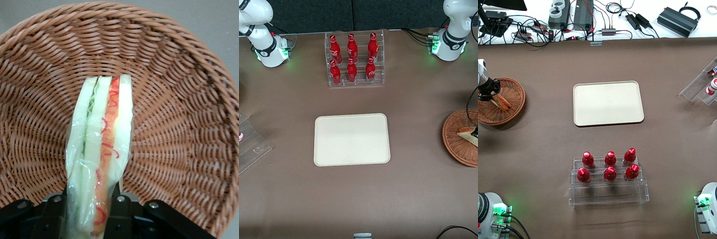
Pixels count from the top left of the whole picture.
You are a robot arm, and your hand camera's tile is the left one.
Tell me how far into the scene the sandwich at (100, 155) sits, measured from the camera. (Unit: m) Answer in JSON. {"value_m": 0.142}
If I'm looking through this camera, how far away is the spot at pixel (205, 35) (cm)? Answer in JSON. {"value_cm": 23.4}
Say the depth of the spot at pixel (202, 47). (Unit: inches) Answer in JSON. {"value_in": 7.1}
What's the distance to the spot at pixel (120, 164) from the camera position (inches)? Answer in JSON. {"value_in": 5.7}
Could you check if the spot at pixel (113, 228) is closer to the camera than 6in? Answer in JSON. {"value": true}
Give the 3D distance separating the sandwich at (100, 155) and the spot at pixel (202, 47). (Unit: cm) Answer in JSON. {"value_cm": 13.3}
